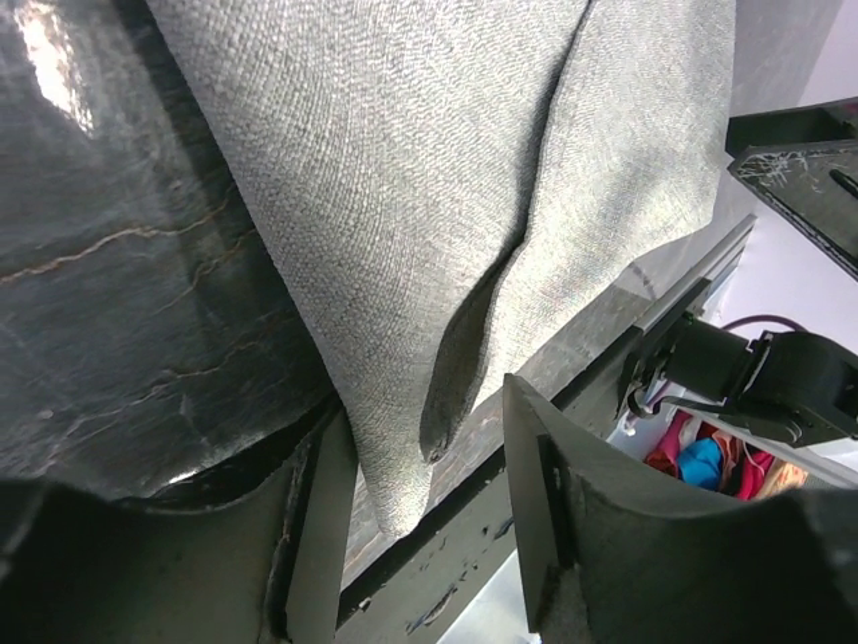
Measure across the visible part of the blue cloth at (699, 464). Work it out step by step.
Actual span ≈ 7.0 cm
Endpoints: (677, 464), (720, 464)
Span in the image = 720 - 677 = 43 px
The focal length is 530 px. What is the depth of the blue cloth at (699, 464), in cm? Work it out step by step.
Depth = focal length * actual span / span in the image = 530 * 7.0 / 43 = 86.3 cm
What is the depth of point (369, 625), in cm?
23.5
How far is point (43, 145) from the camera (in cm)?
7.3
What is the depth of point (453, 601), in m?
0.309
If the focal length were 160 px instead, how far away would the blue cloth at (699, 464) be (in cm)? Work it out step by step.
Depth = focal length * actual span / span in the image = 160 * 7.0 / 43 = 26.0 cm
